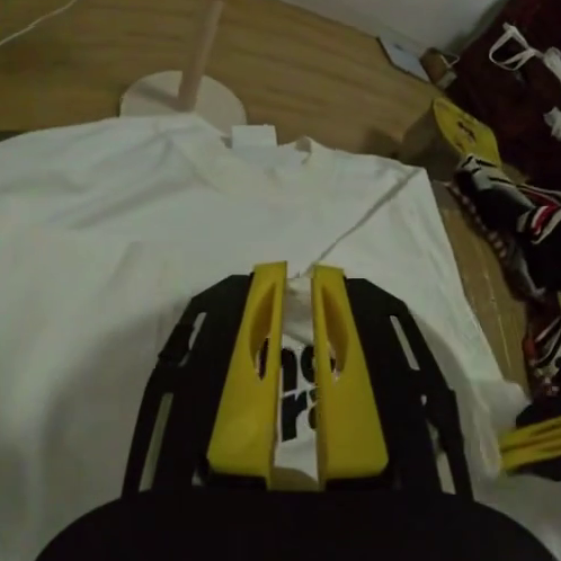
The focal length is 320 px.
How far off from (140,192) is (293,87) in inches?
46.26

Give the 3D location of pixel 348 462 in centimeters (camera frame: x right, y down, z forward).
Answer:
(1.4, 3.9, 6.1)

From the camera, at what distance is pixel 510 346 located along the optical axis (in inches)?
15.17

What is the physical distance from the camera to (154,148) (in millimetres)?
252

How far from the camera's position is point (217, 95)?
0.938m

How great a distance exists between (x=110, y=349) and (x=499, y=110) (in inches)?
91.16

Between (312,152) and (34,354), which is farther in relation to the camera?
(312,152)

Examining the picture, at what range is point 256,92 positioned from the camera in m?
1.064

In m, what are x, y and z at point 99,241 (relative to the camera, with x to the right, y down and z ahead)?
(-0.137, -0.030, 0.219)

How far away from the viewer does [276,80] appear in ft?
3.706

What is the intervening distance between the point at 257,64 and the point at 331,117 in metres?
0.377

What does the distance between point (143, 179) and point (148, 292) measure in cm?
9.4

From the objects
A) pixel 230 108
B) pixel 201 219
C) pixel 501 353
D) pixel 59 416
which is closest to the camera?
pixel 59 416

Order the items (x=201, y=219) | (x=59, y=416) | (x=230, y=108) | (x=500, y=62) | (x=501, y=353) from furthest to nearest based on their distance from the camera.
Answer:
1. (x=500, y=62)
2. (x=230, y=108)
3. (x=501, y=353)
4. (x=201, y=219)
5. (x=59, y=416)

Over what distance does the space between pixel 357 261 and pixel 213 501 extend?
276mm

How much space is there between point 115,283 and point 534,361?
54.7 centimetres

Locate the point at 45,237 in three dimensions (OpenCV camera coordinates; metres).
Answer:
(-0.178, -0.033, 0.202)

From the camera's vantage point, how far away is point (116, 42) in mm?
911

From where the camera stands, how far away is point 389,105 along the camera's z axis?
1419 mm

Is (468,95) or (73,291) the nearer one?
(73,291)

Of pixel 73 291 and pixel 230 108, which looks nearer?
pixel 73 291

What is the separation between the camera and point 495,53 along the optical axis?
55.23 inches

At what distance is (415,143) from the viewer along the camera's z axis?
41.70 inches
